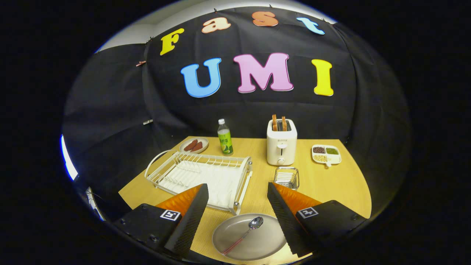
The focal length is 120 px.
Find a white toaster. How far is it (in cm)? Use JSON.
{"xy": [282, 139], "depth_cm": 42.2}
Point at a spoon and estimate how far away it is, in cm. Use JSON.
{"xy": [255, 223], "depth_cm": 23.1}
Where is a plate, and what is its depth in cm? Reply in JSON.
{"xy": [201, 139], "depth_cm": 79.3}
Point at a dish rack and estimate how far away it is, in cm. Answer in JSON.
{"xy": [188, 169], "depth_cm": 51.9}
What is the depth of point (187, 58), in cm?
62.5
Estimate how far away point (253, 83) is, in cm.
66.1
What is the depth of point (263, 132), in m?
0.813
